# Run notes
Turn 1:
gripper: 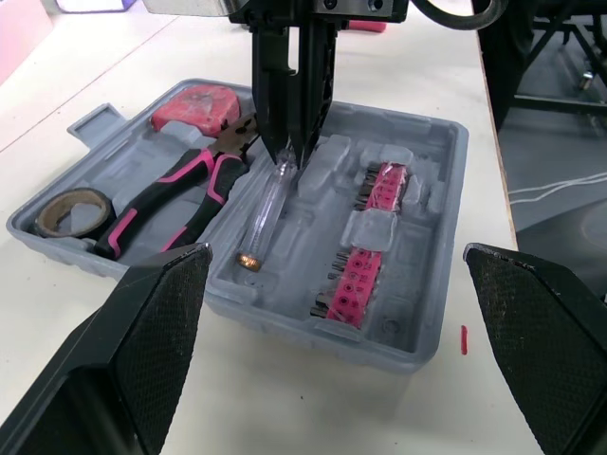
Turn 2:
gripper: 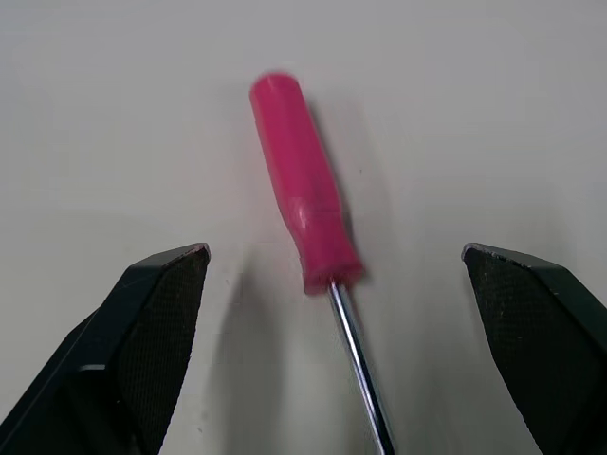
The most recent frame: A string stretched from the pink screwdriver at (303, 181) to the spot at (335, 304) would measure 1.6 inches.
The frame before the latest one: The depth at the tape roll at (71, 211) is 9.0 inches.
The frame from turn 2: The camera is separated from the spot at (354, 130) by 5.8 inches.
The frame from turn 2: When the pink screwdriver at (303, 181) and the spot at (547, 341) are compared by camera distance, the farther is the pink screwdriver at (303, 181).
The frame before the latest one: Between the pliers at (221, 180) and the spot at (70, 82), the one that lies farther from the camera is the spot at (70, 82).
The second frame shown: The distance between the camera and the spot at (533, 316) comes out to 2.8 inches.
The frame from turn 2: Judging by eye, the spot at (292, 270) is 4.7 inches from the camera.
